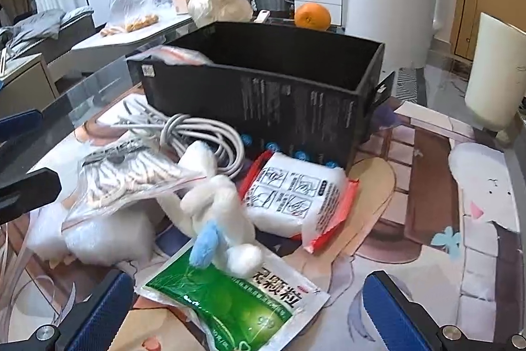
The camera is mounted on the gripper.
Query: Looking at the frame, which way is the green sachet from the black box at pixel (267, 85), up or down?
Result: down
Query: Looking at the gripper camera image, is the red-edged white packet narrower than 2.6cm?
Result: no
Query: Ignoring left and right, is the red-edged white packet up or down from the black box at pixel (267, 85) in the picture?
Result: down
